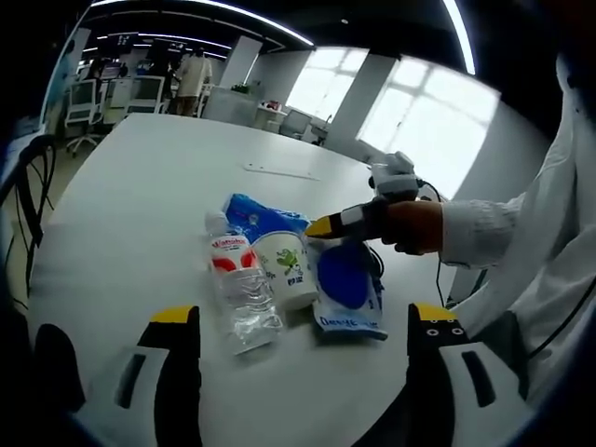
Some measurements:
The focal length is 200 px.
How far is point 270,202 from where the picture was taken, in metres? It's about 0.415m away.
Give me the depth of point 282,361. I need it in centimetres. 16.4cm.
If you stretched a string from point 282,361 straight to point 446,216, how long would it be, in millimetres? It's about 262mm.
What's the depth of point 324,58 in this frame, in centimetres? Approximately 319.7cm.
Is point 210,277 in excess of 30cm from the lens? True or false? False.
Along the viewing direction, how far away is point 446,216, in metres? The depth is 0.209m.
